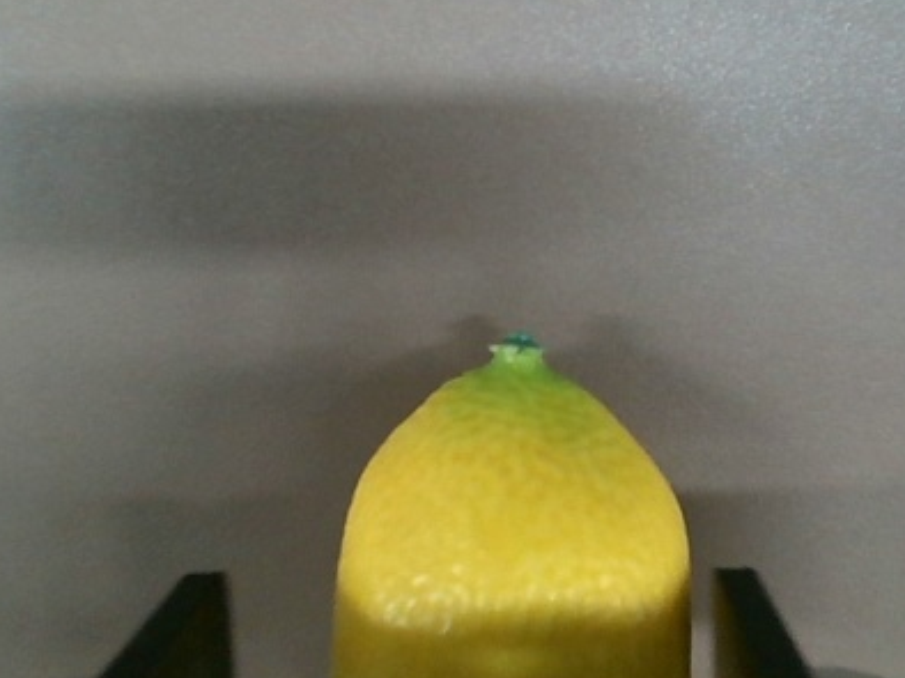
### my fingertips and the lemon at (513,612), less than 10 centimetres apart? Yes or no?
yes

